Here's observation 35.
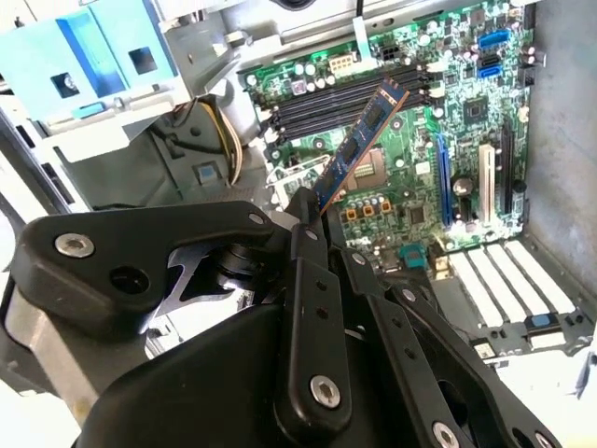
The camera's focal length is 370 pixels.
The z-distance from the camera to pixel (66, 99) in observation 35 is 186mm.
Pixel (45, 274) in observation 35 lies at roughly 63mm from the camera.
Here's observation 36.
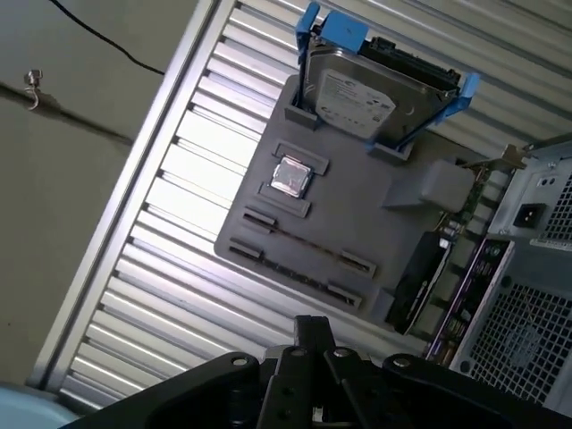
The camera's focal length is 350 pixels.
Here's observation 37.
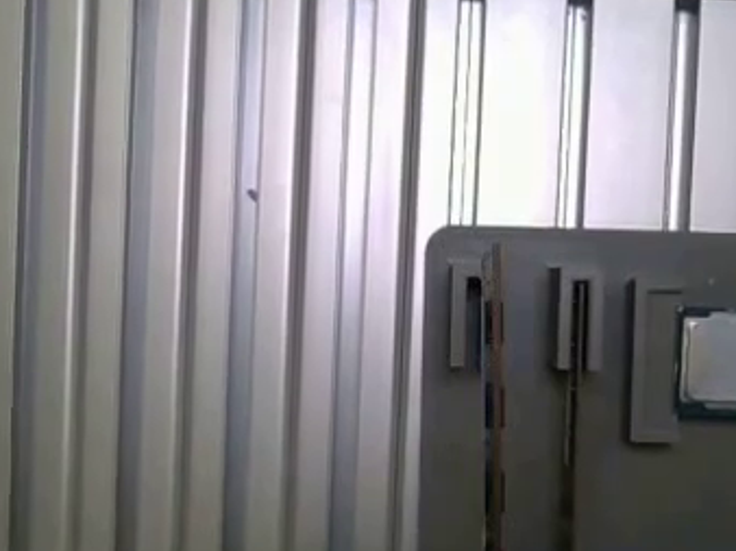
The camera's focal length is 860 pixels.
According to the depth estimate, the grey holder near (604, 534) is 298mm from the camera.
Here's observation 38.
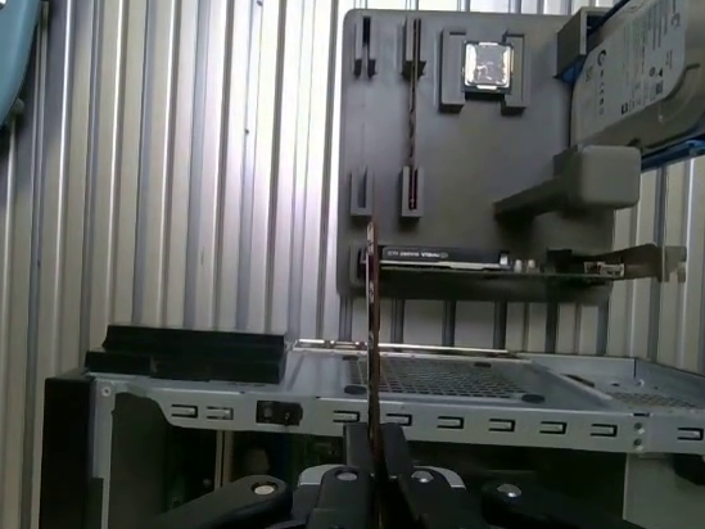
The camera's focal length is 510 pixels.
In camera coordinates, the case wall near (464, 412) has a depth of 214mm.
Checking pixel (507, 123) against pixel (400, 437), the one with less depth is pixel (400, 437).
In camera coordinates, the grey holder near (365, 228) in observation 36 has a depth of 367mm.
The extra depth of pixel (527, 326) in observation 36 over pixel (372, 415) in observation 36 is 185mm.
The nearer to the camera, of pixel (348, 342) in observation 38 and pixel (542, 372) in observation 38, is pixel (542, 372) in observation 38.
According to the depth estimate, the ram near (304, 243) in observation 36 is 368mm from the camera.
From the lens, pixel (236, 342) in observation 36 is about 378mm away.
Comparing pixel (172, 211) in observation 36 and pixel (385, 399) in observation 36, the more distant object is pixel (172, 211) in observation 36.
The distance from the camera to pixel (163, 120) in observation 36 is 379mm.
